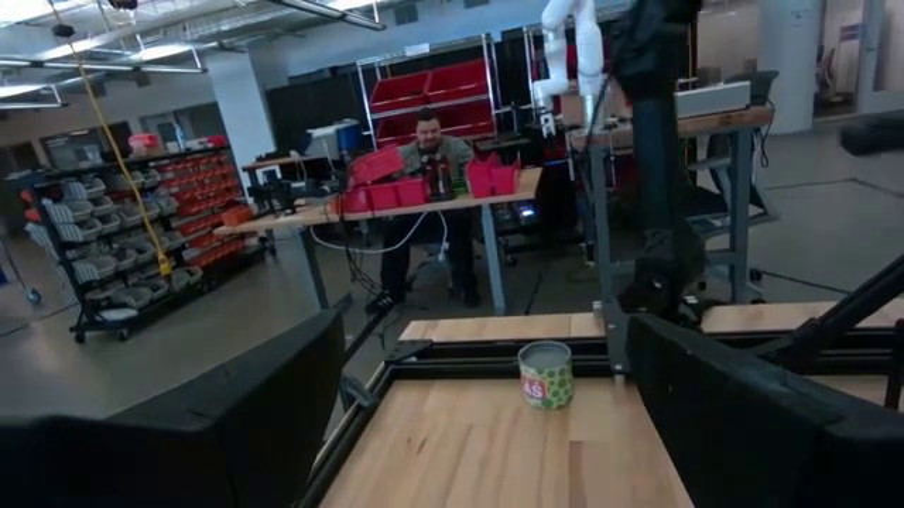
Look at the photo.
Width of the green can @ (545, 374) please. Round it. 6 centimeters.
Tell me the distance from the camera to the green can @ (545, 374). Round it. 53 centimeters.
